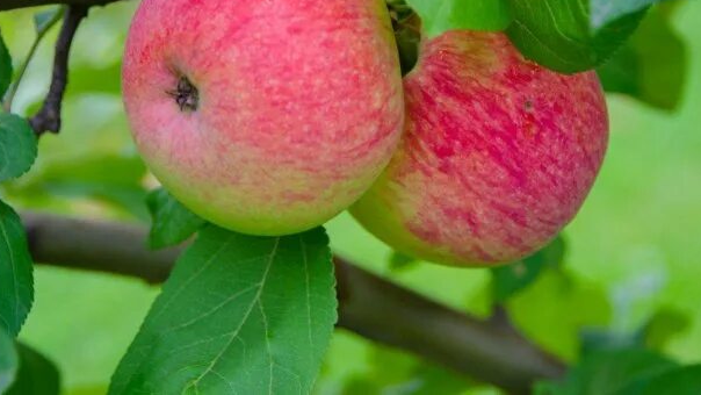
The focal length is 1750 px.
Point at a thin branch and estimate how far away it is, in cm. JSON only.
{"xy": [58, 74], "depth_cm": 49.5}
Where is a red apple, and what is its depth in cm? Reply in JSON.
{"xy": [265, 85], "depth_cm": 41.5}
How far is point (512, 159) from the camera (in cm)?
45.4
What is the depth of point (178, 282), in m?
0.466
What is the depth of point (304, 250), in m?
0.470
